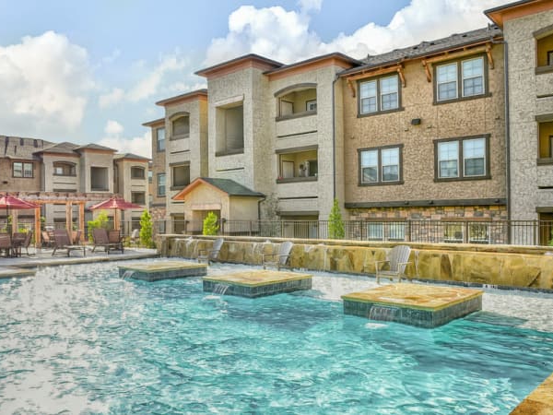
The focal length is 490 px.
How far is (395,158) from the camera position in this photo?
2045 cm

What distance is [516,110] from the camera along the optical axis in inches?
662

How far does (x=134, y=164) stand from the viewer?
4684 cm

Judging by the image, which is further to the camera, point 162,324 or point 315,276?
point 315,276

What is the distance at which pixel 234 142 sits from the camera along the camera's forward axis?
26.7 m

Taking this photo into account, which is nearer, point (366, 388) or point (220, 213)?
point (366, 388)

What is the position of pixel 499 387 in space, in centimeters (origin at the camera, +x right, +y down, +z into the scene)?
(256, 208, 573)

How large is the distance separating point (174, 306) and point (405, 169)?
12.7 meters

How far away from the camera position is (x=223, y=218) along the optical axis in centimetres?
2252

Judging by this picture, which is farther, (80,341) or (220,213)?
(220,213)

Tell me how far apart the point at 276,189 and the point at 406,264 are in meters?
12.3

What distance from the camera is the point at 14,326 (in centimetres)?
863

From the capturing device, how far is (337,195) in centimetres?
2136

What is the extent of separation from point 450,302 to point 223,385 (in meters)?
4.55

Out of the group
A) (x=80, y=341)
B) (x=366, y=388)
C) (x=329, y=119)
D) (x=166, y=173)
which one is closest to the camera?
(x=366, y=388)

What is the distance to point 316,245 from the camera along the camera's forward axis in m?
15.1

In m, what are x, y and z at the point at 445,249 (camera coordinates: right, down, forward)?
(4.19, 1.04, 12.29)

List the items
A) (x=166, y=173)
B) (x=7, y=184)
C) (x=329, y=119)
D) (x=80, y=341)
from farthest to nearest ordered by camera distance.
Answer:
(x=7, y=184), (x=166, y=173), (x=329, y=119), (x=80, y=341)

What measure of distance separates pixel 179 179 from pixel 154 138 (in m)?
4.39

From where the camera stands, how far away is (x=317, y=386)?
19.1ft

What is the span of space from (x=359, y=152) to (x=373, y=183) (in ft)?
5.20

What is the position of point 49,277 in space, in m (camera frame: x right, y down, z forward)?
(-6.95, 2.13, 14.85)

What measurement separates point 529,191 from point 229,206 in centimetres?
1200
